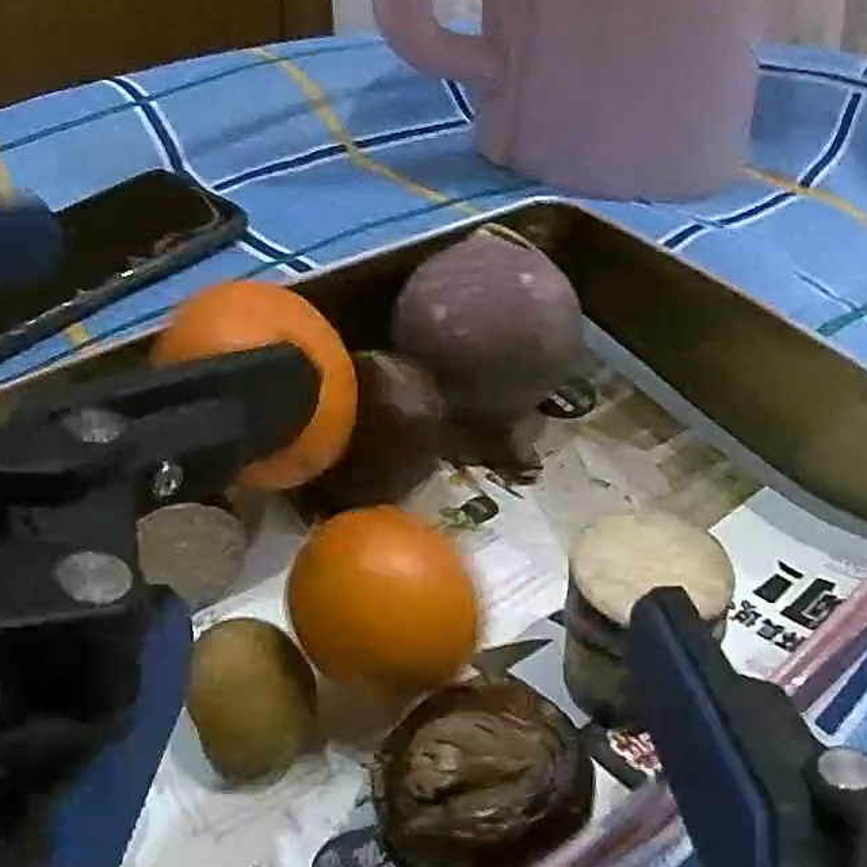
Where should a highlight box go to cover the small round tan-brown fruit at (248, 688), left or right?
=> left
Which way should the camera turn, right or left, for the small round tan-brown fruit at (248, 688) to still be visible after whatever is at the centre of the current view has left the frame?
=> left
